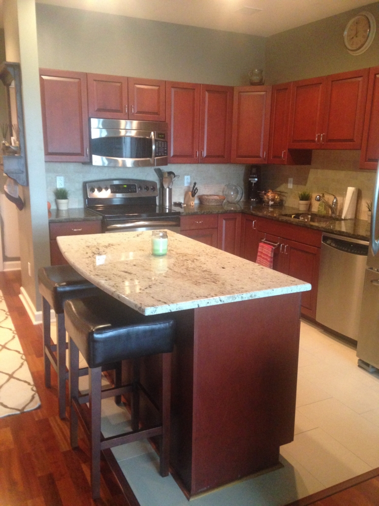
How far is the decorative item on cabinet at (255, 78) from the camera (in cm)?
492.7
